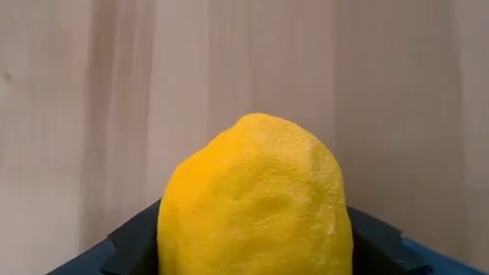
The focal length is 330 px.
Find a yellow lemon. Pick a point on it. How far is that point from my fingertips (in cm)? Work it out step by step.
Where the fingertips would meet: at (242, 215), depth ≈ 11.0 cm
Yellow lemon: at (255, 241), depth ≈ 7.1 cm
Ahead = object depth - fingertip depth = 7.1 - 11.0 = -3.9 cm
Right of the fingertips ≈ -0.1 cm
Down from the fingertips ≈ -0.1 cm
Total distance = √(ahead² + right² + down²) = √((-3.9)² + (-0.1)² + (-0.1)²) = 3.9 cm
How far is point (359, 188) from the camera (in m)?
0.119
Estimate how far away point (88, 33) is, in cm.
13.0
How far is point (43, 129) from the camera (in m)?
0.126
